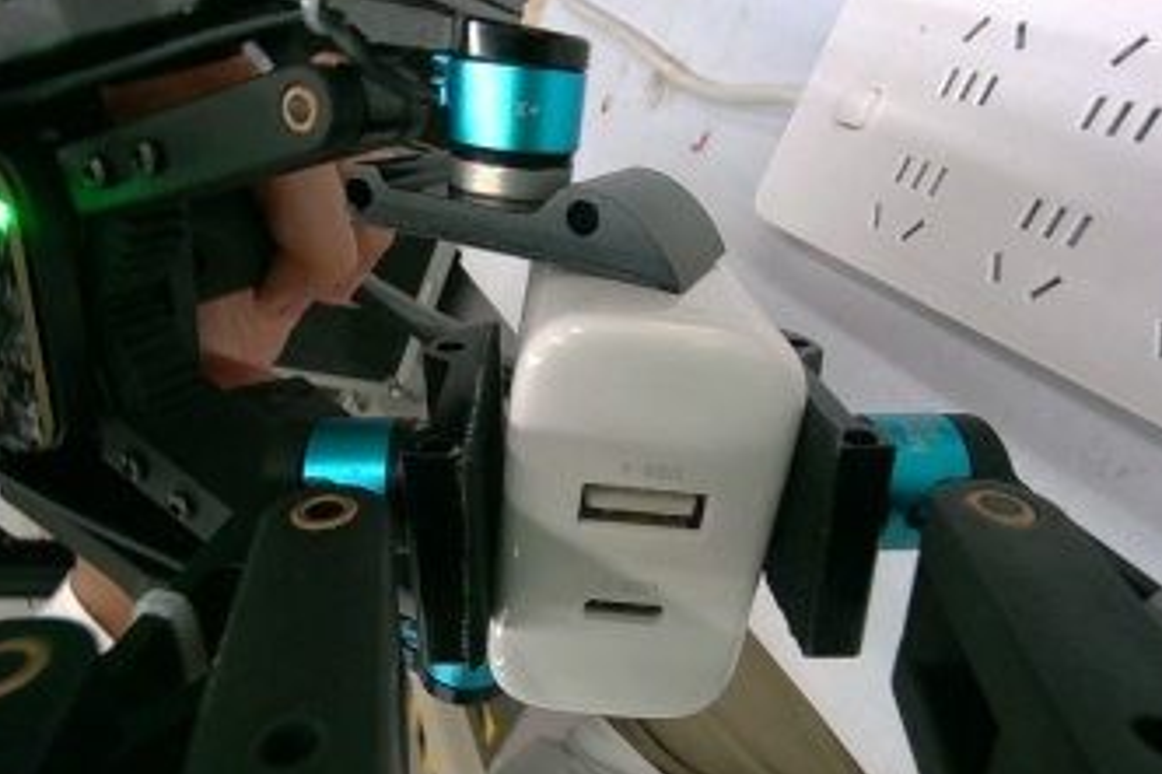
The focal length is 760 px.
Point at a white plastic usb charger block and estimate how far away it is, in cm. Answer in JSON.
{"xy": [659, 379], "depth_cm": 6.4}
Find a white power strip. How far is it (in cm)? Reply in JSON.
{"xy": [1030, 162], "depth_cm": 18.7}
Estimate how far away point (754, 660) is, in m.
0.428
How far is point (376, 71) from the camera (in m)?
0.077
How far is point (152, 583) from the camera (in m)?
0.103
